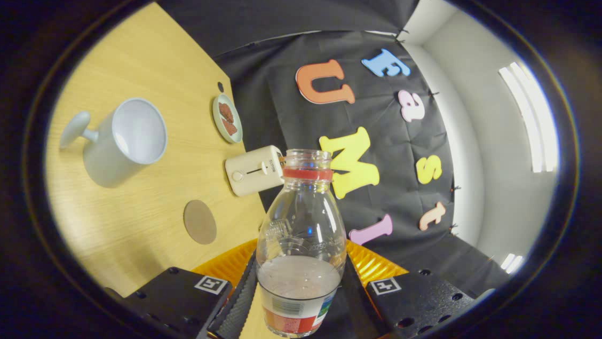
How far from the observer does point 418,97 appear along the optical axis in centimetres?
89.6

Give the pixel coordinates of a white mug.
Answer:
[124,141]

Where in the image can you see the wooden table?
(129, 69)

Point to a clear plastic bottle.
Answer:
(300, 240)

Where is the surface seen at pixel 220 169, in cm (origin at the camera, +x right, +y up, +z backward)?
(-20.3, 0.1, -40.7)

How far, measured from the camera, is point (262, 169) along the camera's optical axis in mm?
425

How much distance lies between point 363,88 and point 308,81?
31.6cm

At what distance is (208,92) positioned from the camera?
454mm

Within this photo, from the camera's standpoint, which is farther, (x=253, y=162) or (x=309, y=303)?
(x=253, y=162)

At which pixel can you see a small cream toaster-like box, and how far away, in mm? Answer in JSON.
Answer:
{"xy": [253, 170], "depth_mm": 423}

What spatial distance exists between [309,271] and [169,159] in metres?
0.268

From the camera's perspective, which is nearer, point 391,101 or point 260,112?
point 260,112

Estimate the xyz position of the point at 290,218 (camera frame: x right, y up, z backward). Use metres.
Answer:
(-0.006, -0.033, -0.099)

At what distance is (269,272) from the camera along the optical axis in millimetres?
93

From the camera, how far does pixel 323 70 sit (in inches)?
31.57

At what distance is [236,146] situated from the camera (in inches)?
23.70

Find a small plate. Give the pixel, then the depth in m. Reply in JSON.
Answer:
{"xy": [227, 118], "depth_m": 0.539}

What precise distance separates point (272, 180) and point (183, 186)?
232mm

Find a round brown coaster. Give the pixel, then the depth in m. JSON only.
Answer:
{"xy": [199, 221], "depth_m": 0.248}

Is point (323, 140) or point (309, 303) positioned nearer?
point (309, 303)

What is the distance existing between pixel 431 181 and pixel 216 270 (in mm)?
1307

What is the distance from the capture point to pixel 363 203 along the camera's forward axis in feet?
2.951

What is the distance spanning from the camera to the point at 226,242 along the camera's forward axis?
29.9cm
